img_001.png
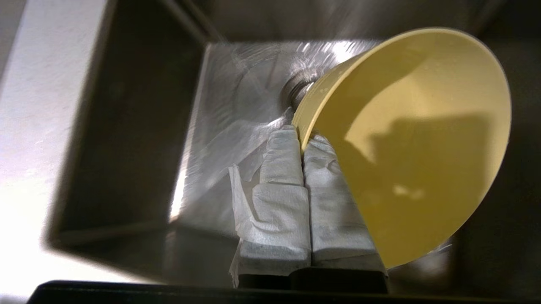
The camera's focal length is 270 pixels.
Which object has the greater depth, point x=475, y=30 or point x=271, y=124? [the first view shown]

Point x=271, y=124.

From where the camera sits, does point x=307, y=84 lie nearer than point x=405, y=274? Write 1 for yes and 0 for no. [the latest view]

0

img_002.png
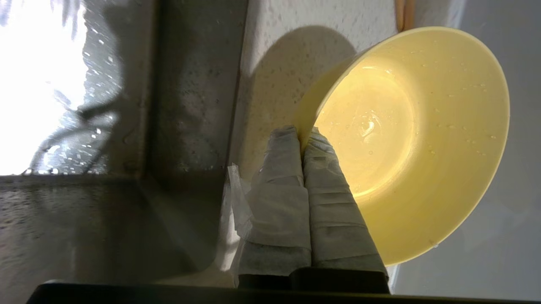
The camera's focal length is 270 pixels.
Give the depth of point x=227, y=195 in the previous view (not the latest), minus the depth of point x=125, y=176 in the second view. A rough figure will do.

13 centimetres.

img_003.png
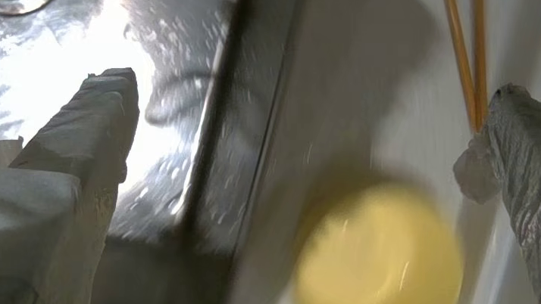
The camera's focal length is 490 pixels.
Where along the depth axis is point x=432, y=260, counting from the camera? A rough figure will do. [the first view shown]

39 centimetres.

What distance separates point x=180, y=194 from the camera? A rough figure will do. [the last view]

52 centimetres.

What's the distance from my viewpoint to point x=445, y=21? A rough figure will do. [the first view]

38 centimetres.

